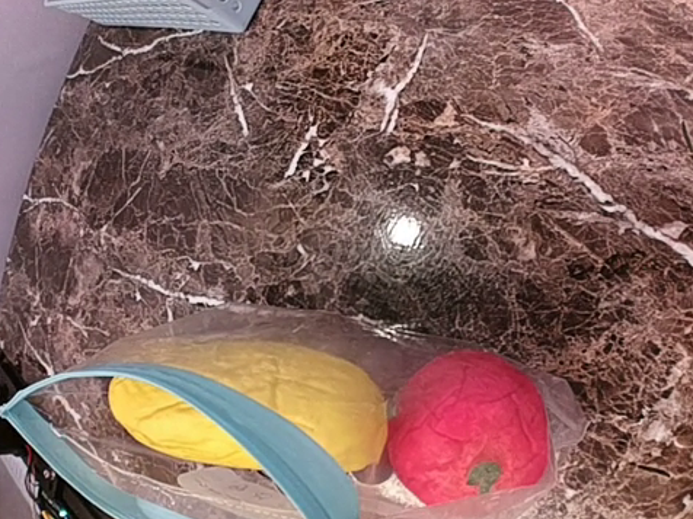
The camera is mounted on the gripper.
(1) What is the depth value of the spot at pixel (x=634, y=66)? Round it.
Solution: 22 cm.
(2) What is the depth value of the spot at pixel (x=571, y=333)? Round it.
Solution: 22 cm.
(3) What is the depth value of the spot at pixel (x=500, y=101)? Round it.
Solution: 26 cm.
(4) What is the depth value of the spot at pixel (x=379, y=336)? Round it.
Solution: 27 cm.
(5) What is the depth value of the spot at pixel (x=200, y=80)? Round it.
Solution: 39 cm.
